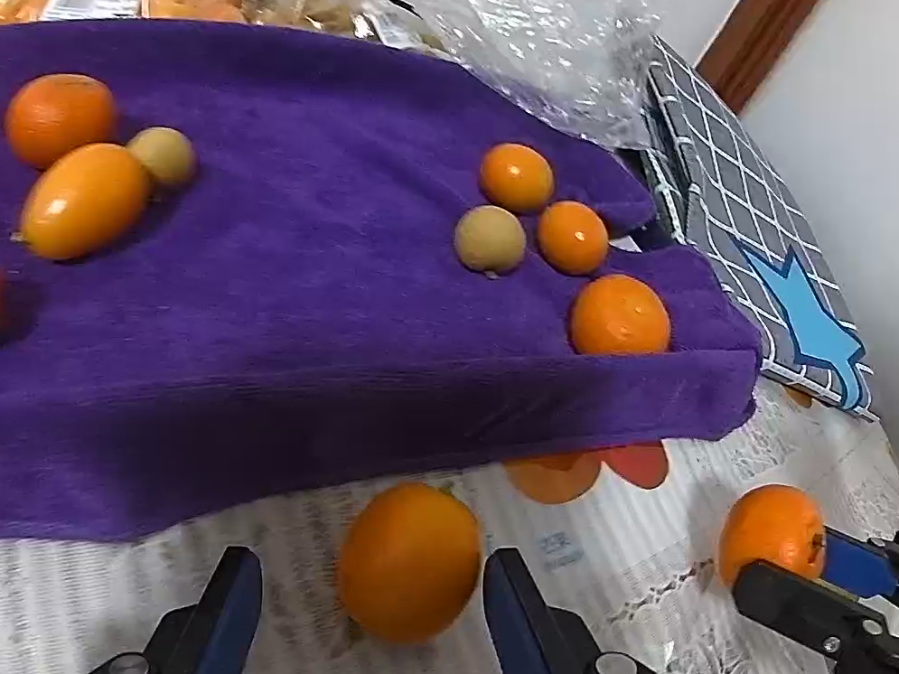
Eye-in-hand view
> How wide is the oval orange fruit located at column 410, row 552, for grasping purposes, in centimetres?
3.0 cm.
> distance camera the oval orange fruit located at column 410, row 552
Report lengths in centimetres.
11.1 cm.
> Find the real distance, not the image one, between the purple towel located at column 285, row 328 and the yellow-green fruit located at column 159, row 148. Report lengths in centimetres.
7.9 cm.
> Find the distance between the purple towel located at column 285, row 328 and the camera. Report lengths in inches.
6.4 in.
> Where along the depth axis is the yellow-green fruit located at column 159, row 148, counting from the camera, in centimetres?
16.1 cm.
